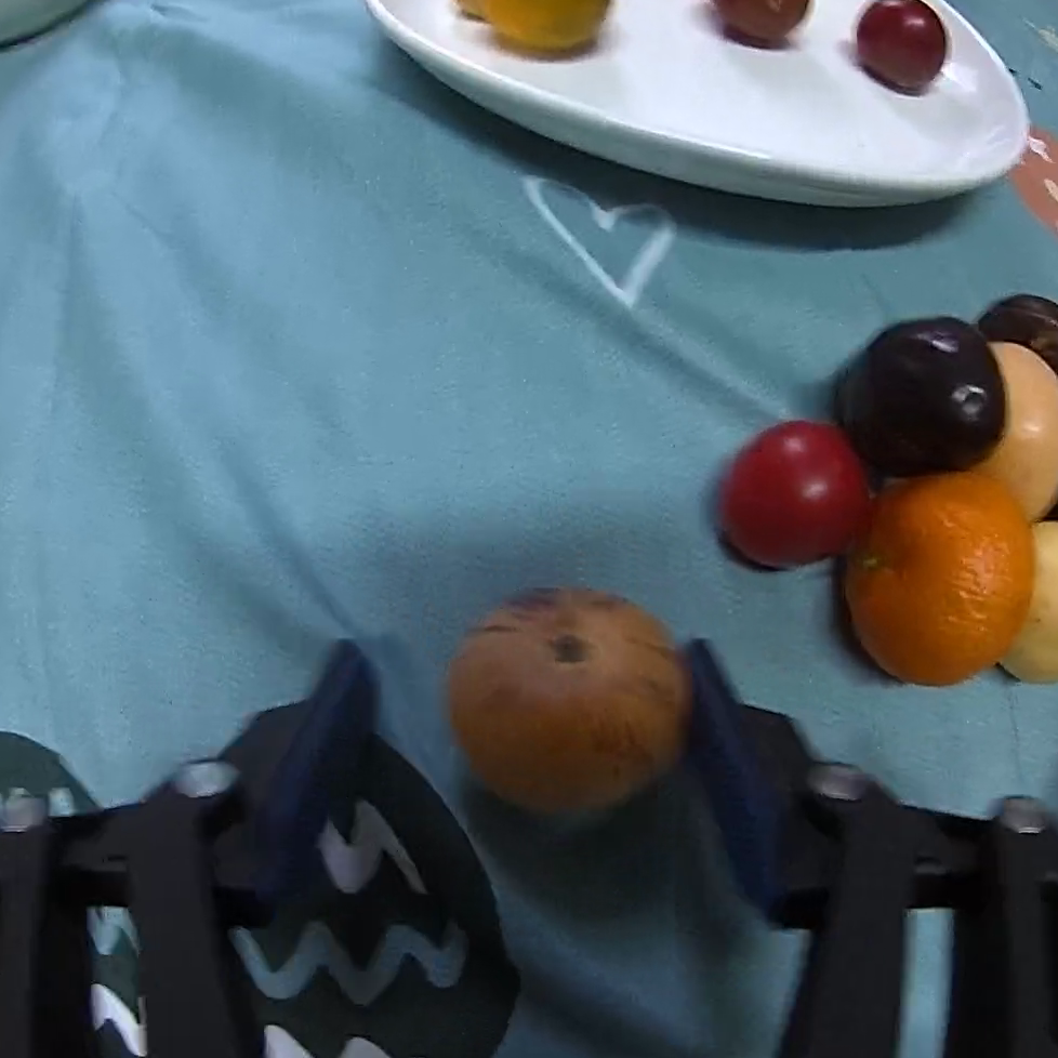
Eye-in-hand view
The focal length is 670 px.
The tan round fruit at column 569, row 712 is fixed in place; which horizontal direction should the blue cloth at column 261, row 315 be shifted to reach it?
right
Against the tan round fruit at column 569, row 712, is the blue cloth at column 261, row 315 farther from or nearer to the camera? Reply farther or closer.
farther
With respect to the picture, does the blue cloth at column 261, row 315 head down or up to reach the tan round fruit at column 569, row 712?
down
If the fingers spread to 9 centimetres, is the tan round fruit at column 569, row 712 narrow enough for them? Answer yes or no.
Yes
